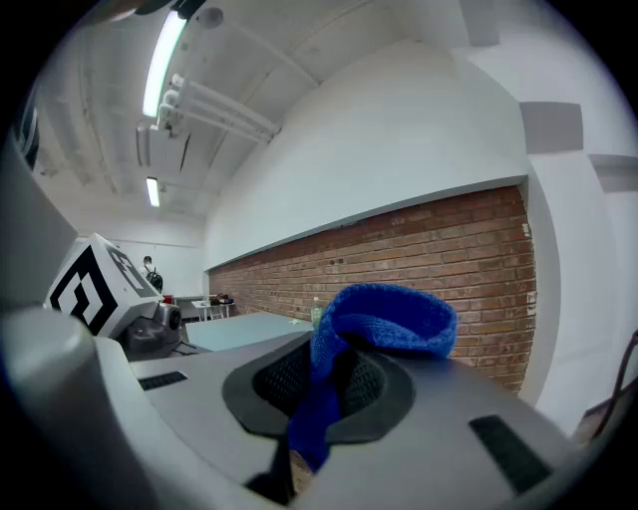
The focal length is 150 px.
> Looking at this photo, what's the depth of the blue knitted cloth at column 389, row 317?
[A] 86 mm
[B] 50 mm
[A]
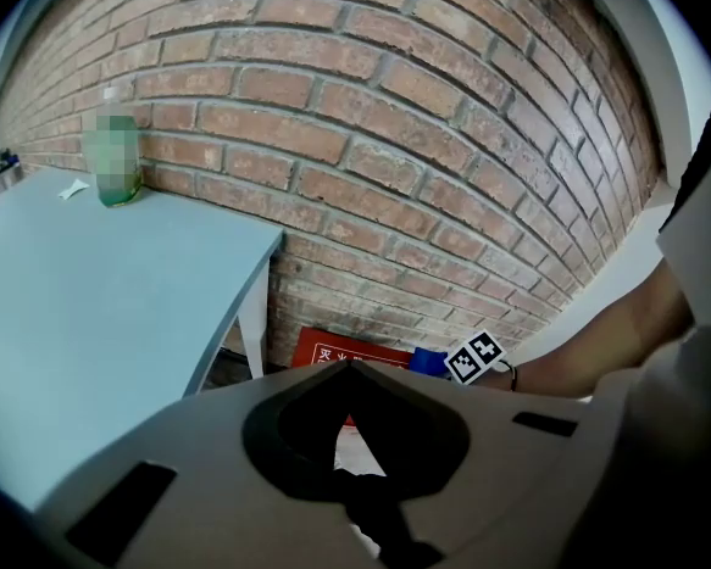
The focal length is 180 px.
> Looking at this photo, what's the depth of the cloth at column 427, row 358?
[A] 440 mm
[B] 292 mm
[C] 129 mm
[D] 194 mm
[A]
